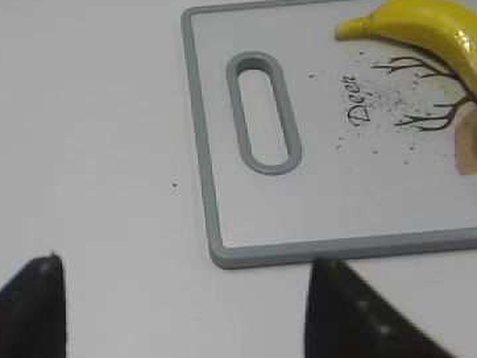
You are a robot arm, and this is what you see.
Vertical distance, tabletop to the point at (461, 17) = 0.038 meters
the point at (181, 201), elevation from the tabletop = 0.000 meters
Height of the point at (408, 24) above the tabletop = 0.028 meters
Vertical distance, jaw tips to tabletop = 0.227 meters
